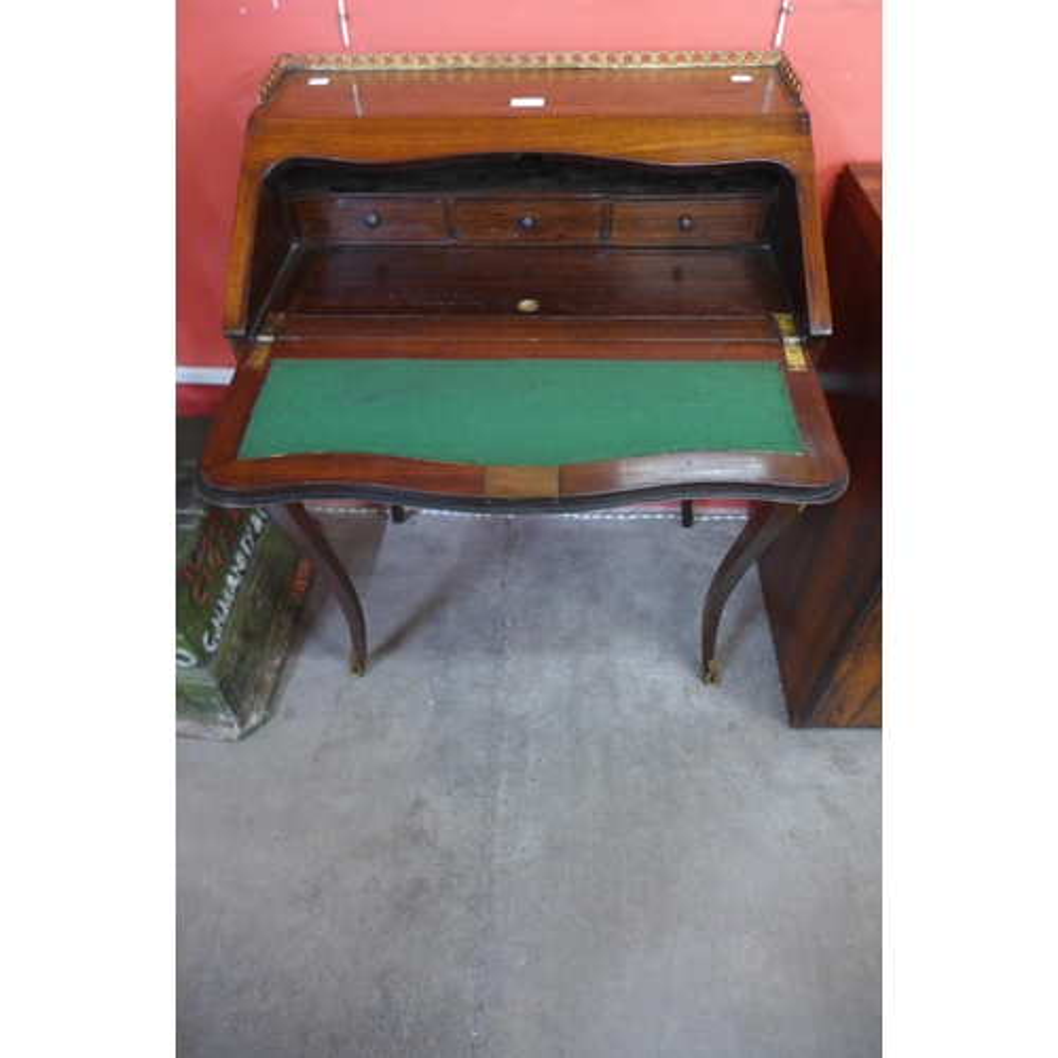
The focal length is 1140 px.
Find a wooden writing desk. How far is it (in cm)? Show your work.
Location: (525, 295)
Edges: (227, 301), (824, 288)
Size in pixels = sqrt((824 - 227)^2 + (301 - 288)^2) = 597 px
Physical size: about 72.2 cm
Depth = focal length * physical size / size in pixels = 1140 * 72.2 / 597 = 137.9 cm
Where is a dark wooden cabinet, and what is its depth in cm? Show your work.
Location: (849, 525)
Edges: (824, 724), (866, 166)
Size in pixels = sqrt((866 - 824)^2 + (724 - 166)^2) = 560 px
Physical size: about 78.0 cm
Depth = focal length * physical size / size in pixels = 1140 * 78.0 / 560 = 158.8 cm
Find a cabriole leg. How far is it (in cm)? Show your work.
Location: (737, 570)
Edges: (703, 678), (771, 504)
Size in pixels = sqrt((771 - 703)^2 + (678 - 504)^2) = 187 px
Physical size: about 24.9 cm
Depth = focal length * physical size / size in pixels = 1140 * 24.9 / 187 = 151.8 cm
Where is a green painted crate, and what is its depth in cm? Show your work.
Location: (227, 610)
Edges: (202, 424), (235, 737)
Size in pixels = sqrt((235 - 202)^2 + (737 - 424)^2) = 315 px
Physical size: about 48.4 cm
Depth = focal length * physical size / size in pixels = 1140 * 48.4 / 315 = 175.2 cm
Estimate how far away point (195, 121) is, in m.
1.57
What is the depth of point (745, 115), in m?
1.36
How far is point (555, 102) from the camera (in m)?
1.39
